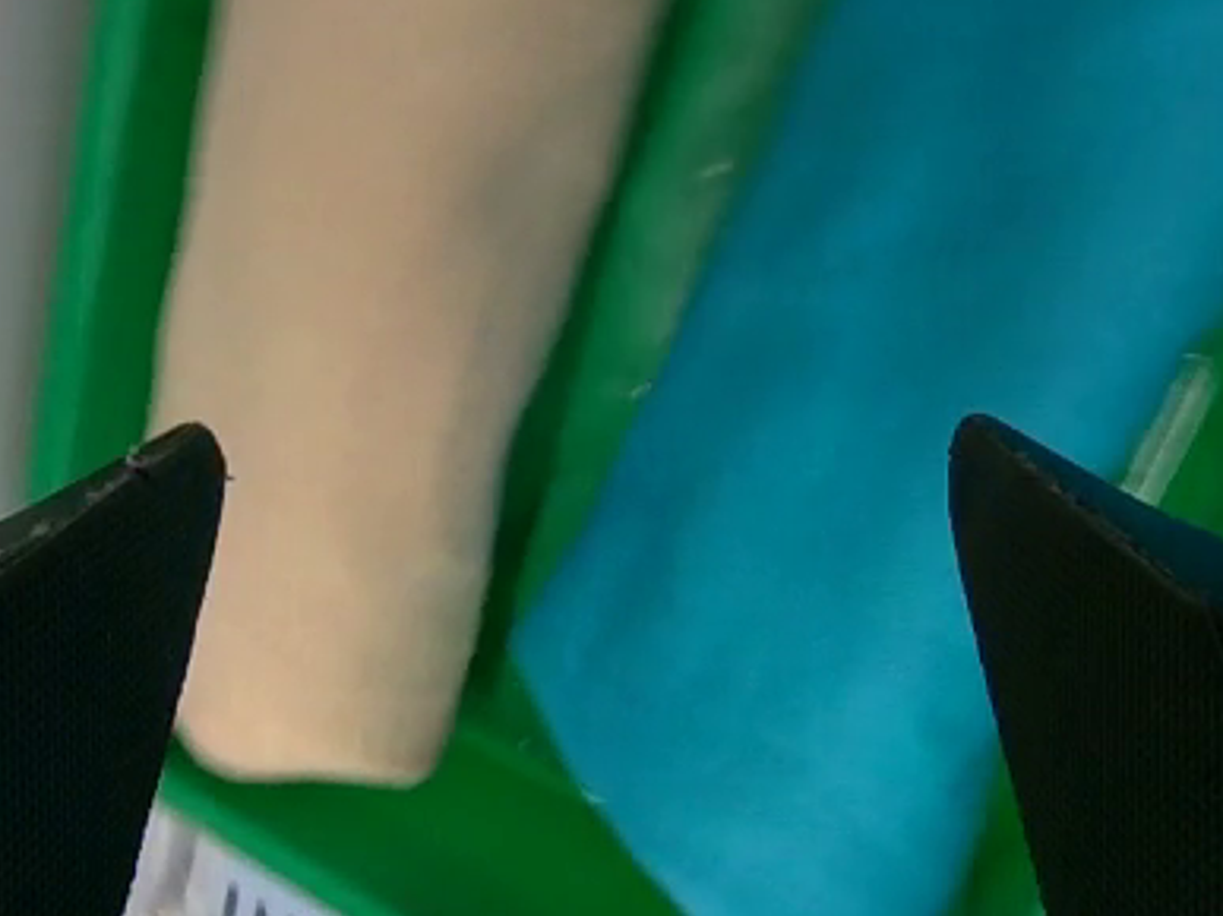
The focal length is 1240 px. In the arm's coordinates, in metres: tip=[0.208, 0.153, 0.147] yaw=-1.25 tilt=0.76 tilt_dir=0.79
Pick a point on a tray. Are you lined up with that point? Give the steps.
Tray: pixel (504, 876)
Where the gripper would land, going straight down: (777, 282)
Gap right in the image: about -0.065 m
Gap up in the image: about -0.152 m
Image right, in the arm's axes = (cos(yaw), sin(yaw)) = (cos(-1.25), sin(-1.25)) = (0.315, -0.949)
Image up, in the arm's axes = (-sin(yaw), cos(yaw)) = (0.949, 0.315)
Move = gap right * image right + gap up * image up = -0.065 * (0.315, -0.949) + (-0.152) * (0.949, 0.315) = (-0.165, 0.014) m
Target = tip + move = (0.208, 0.153) + (-0.165, 0.014) = (0.043, 0.167) m
Length of the move = sqrt((-0.165)^2 + 0.014^2) = 0.166 m
Lined up (within 0.02 m)? 0.166 >= 0.02, so no
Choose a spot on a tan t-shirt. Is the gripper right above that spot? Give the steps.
Tan t-shirt: pixel (409, 121)
Where the gripper would land, going straight down: (777, 282)
Gap right in the image: about -0.065 m
Gap up in the image: about 0.031 m
Image right, in the arm's axes = (cos(yaw), sin(yaw)) = (cos(-1.25), sin(-1.25)) = (0.315, -0.949)
Image up, in the arm's axes = (-sin(yaw), cos(yaw)) = (0.949, 0.315)
Move = gap right * image right + gap up * image up = -0.065 * (0.315, -0.949) + 0.031 * (0.949, 0.315) = (0.009, 0.071) m
Target = tip + move = (0.208, 0.153) + (0.009, 0.071) = (0.217, 0.224) m
Length of the move = sqrt(0.009^2 + 0.071^2) = 0.072 m
Lined up (within 0.02 m)? 0.072 >= 0.02, so no
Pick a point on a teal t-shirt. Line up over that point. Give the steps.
Teal t-shirt: pixel (1044, 311)
Where the gripper would land, going straight down: (777, 282)
Gap right in the image: about 0.048 m
Gap up in the image: about 0.002 m
Image right, in the arm's axes = (cos(yaw), sin(yaw)) = (cos(-1.25), sin(-1.25)) = (0.315, -0.949)
Image up, in the arm's axes = (-sin(yaw), cos(yaw)) = (0.949, 0.315)
Move = gap right * image right + gap up * image up = 0.048 * (0.315, -0.949) + 0.002 * (0.949, 0.315) = (0.017, -0.045) m
Target = tip + move = (0.208, 0.153) + (0.017, -0.045) = (0.225, 0.108) m
Length of the move = sqrt(0.017^2 + (-0.045)^2) = 0.048 m
Lined up before the move (within 0.02 m)? 0.048 >= 0.02, so no
